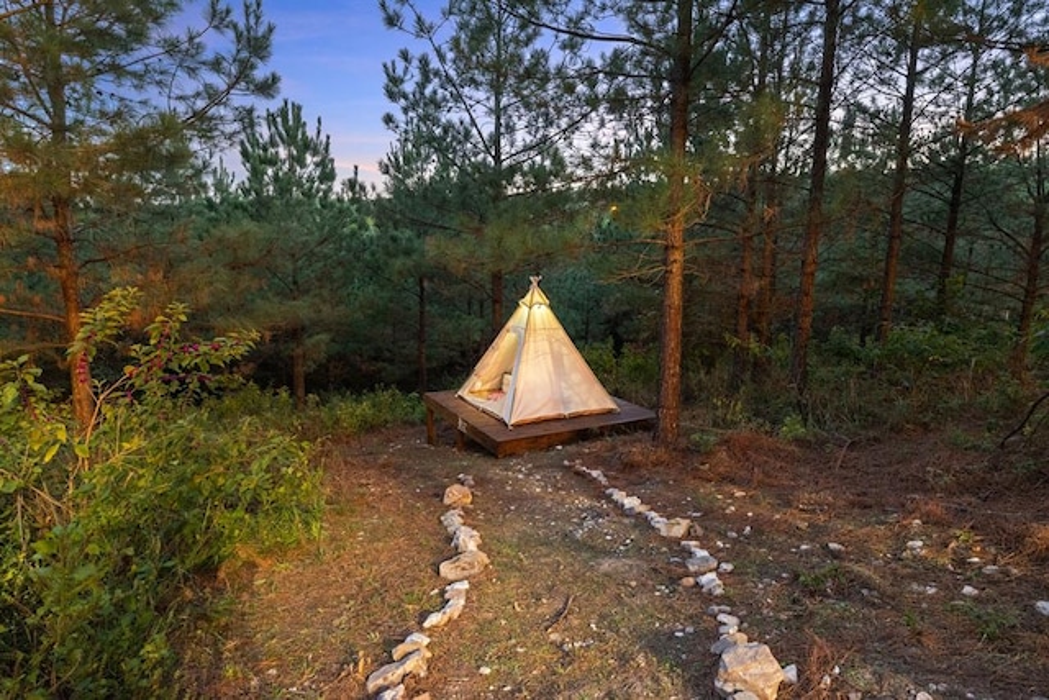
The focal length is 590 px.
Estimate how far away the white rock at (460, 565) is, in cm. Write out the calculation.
Opposite edges: (439, 576), (487, 556)
True span: about 29.6 cm
Apparent span = sqrt((487 - 439)^2 + (576 - 556)^2) = 52 px
Depth = focal length * true span / apparent span = 590 * 29.6 / 52 = 335.8 cm
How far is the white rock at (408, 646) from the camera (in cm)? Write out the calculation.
Opposite edges: (391, 655), (430, 638)
True span: about 18.7 cm
Apparent span = sqrt((430 - 391)^2 + (655 - 638)^2) = 43 px
Depth = focal length * true span / apparent span = 590 * 18.7 / 43 = 256.6 cm
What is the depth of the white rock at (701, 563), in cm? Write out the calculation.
Opposite edges: (686, 566), (717, 563)
True span: about 17.6 cm
Apparent span = sqrt((717 - 686)^2 + (566 - 563)^2) = 31 px
Depth = focal length * true span / apparent span = 590 * 17.6 / 31 = 335.0 cm
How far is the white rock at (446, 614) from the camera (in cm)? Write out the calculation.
Opposite edges: (423, 628), (465, 600)
True span: about 24.3 cm
Apparent span = sqrt((465 - 423)^2 + (628 - 600)^2) = 50 px
Depth = focal length * true span / apparent span = 590 * 24.3 / 50 = 286.7 cm
